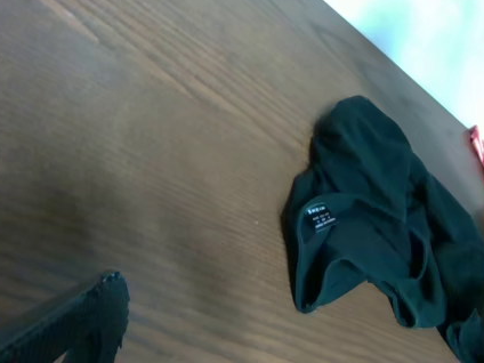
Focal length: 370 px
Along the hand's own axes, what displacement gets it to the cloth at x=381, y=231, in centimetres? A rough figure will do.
8 to the right / 14 down / 21 forward

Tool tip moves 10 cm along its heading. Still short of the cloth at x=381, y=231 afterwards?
yes

